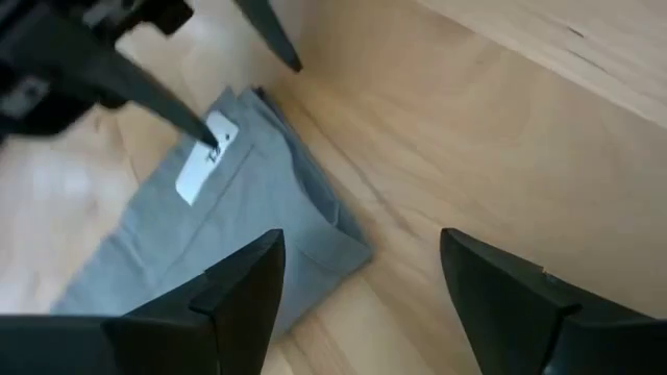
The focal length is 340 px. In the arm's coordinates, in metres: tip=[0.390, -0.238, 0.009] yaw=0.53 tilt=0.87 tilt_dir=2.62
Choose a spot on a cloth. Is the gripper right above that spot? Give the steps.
Cloth: at (265, 193)
Spot straight below the gripper: (382, 256)
Offset right in the picture ≈ -0.054 m
Offset up in the picture ≈ 0.034 m
Picture right, in the arm's axes = (cos(yaw), sin(yaw)) = (cos(0.53), sin(0.53)) = (0.863, 0.506)
Picture up, in the arm's axes = (-sin(yaw), cos(yaw)) = (-0.506, 0.863)
Move = offset right × picture right + offset up × picture up = -0.054 × (0.863, 0.506) + 0.034 × (-0.506, 0.863) = (-0.064, 0.002) m
New position = tip + move = (0.390, -0.238) + (-0.064, 0.002) = (0.326, -0.236) m
Length of the move = √((-0.064)² + 0.002²) = 0.064 m
Lined up (within 0.02 m)? 0.064 ≥ 0.02, so no
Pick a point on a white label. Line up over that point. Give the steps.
White label: at (204, 157)
Spot straight below the gripper: (382, 256)
Offset right in the picture ≈ -0.098 m
Offset up in the picture ≈ 0.062 m
Picture right, in the arm's axes = (cos(yaw), sin(yaw)) = (cos(0.53), sin(0.53)) = (0.863, 0.506)
Picture up, in the arm's axes = (-sin(yaw), cos(yaw)) = (-0.506, 0.863)
Move = offset right × picture right + offset up × picture up = -0.098 × (0.863, 0.506) + 0.062 × (-0.506, 0.863) = (-0.116, 0.004) m
New position = tip + move = (0.390, -0.238) + (-0.116, 0.004) = (0.274, -0.234) m
Length of the move = √((-0.116)² + 0.004²) = 0.116 m
Lined up to begin with (within 0.02 m)? 0.116 ≥ 0.02, so no
